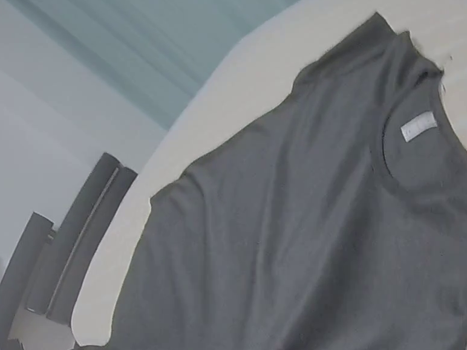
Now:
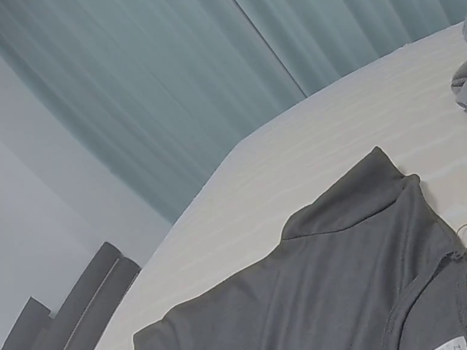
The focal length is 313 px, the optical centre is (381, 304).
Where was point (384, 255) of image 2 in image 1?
[377, 78]
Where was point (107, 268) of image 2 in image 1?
[106, 179]
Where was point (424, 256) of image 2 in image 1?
[408, 77]
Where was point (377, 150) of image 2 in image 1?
[376, 15]
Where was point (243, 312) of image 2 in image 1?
[258, 144]
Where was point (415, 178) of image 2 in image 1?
[406, 33]
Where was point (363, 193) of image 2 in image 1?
[363, 47]
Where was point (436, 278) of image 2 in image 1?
[416, 87]
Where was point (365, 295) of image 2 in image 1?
[361, 104]
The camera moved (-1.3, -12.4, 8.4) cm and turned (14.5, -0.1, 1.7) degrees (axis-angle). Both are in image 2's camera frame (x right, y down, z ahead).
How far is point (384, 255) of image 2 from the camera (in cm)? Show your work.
Same point in image 1: (377, 78)
Lens distortion: too large to triangulate
Depth by eye: about 27.2 cm
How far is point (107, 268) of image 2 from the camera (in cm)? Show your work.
Same point in image 1: (106, 179)
Lens distortion: too large to triangulate
Depth by eye: about 175.3 cm
